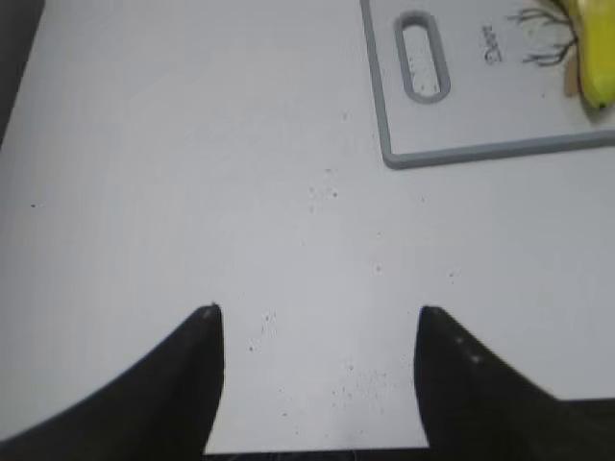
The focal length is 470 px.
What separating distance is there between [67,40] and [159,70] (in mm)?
127

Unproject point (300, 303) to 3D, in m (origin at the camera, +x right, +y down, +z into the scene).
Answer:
(-0.008, 0.067, 0.364)

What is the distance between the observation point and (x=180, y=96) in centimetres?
47.0

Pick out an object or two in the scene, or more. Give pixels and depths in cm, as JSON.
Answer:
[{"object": "board", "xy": [480, 148], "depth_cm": 39.4}]

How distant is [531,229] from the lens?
1.202ft

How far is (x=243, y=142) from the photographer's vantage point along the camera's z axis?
0.437 m

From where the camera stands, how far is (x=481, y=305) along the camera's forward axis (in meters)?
0.346

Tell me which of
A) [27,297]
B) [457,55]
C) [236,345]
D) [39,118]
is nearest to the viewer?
[236,345]

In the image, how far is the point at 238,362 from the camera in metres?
0.350

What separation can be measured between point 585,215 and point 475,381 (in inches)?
13.17

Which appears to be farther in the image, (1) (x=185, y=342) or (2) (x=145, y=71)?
(2) (x=145, y=71)

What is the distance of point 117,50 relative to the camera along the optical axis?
0.508m

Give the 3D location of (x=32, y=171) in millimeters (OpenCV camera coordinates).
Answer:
(-265, -43, 453)

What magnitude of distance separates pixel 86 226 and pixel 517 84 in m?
0.399

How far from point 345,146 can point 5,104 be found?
394mm

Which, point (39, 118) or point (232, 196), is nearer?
point (232, 196)

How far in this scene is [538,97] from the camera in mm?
408

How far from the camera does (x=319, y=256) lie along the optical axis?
379 mm
